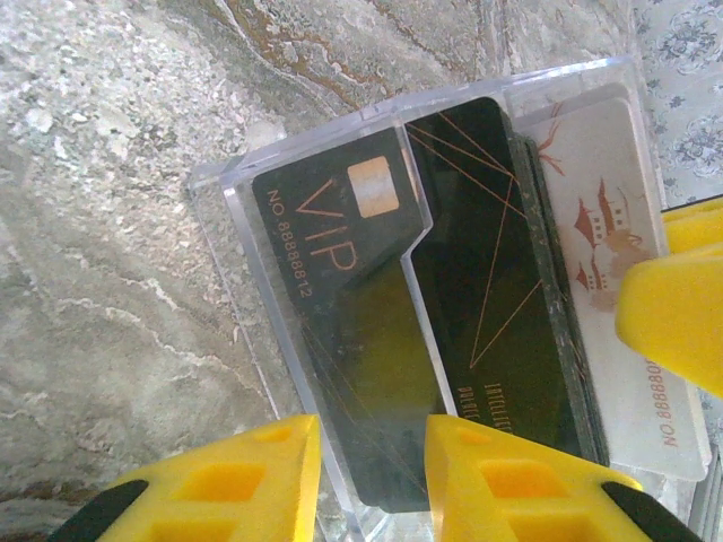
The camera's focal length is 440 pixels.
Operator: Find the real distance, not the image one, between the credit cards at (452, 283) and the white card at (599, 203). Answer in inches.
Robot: Approximately 1.3 in.
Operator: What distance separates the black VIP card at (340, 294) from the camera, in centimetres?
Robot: Its depth is about 10.0 cm.
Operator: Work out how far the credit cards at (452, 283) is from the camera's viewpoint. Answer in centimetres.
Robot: That's 9.3 cm.
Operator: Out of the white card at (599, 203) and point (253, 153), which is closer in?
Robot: The white card at (599, 203), it seems.
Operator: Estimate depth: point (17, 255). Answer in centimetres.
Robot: Around 7.4 cm.
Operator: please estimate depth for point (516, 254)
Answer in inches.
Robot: Estimated at 3.5 in.
